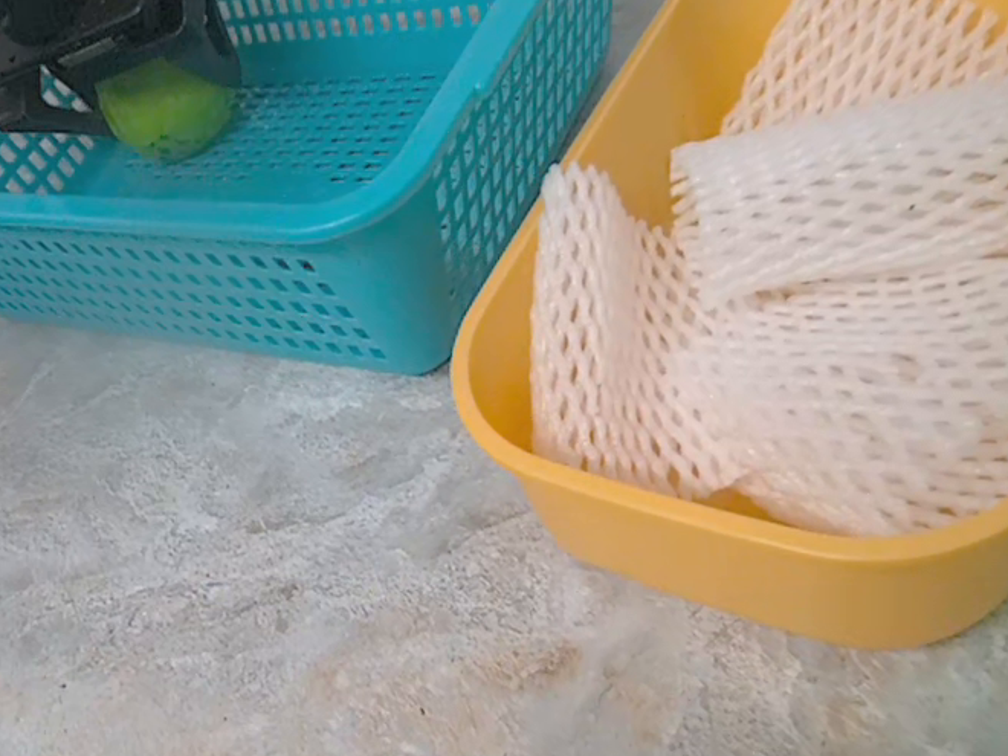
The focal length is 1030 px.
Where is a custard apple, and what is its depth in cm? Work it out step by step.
Location: (164, 113)
Edges: (97, 86), (222, 136)
Size in the image = √((222 − 97)² + (136 − 86)²) = 135 px
Physical size ≈ 6.6 cm
Distance = focal length × physical size / size in the image = 1030 × 6.6 / 135 = 50.4 cm
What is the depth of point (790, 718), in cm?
28.0
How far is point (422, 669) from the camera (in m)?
0.33
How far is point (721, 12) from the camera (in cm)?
37.7
